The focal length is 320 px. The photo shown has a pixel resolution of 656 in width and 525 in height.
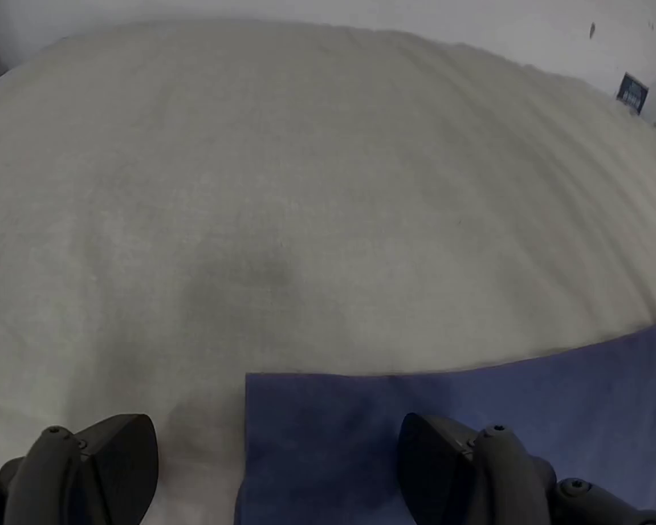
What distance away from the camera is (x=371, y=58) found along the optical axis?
364mm

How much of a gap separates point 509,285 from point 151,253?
181mm

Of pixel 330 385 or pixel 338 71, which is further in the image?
pixel 338 71

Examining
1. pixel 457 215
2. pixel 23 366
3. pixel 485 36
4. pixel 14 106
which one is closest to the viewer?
pixel 23 366

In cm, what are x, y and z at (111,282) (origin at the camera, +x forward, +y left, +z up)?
(12.5, 9.8, -0.9)

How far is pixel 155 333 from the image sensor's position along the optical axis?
115 millimetres

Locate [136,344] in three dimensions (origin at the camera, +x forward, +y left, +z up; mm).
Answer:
(111, 76, -33)

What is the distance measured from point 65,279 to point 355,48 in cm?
43.8

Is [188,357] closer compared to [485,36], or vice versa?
[188,357]

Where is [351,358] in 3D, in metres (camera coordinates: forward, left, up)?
(0.122, -0.010, -0.037)

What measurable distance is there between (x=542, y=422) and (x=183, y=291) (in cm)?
17.5

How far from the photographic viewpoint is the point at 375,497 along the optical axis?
9.4cm

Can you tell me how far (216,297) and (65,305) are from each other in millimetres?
75

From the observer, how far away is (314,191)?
0.177 metres

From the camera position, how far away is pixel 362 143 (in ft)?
0.706

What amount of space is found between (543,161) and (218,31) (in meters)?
0.488

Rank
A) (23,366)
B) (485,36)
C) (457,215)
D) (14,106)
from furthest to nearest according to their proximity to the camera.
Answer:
(485,36), (14,106), (457,215), (23,366)

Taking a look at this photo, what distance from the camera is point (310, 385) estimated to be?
11.2cm

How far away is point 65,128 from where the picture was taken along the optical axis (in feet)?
0.664

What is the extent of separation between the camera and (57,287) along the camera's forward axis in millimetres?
118

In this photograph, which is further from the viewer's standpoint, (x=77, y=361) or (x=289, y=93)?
(x=289, y=93)

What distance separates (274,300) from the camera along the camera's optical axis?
0.133 metres

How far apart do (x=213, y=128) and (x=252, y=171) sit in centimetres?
6.2
